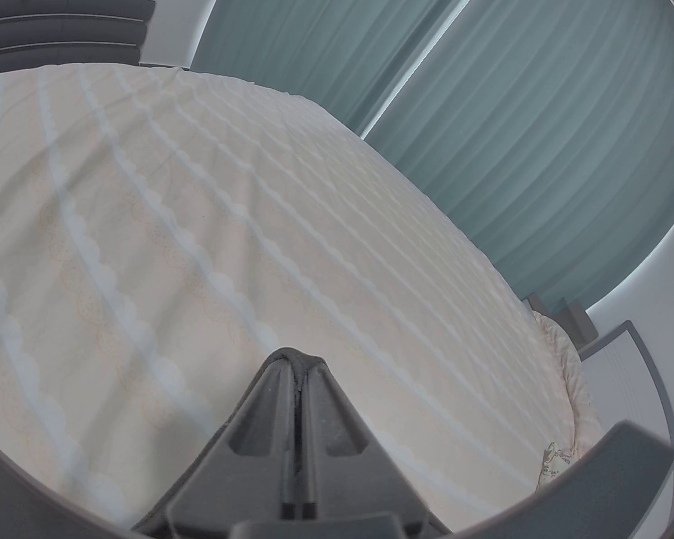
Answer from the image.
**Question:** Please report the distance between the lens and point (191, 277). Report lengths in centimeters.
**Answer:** Depth: 16.4 centimeters.

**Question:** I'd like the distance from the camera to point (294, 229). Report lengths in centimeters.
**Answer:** I'd say 28.1 centimeters.

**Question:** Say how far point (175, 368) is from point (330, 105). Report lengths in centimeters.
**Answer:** ~146.3 centimeters

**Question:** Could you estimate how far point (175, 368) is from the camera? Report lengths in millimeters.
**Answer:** Depth: 124 millimeters.

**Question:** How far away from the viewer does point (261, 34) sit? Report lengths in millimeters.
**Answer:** The camera is 1029 millimeters from point (261, 34).

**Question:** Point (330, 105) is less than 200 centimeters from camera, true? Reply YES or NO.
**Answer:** YES.

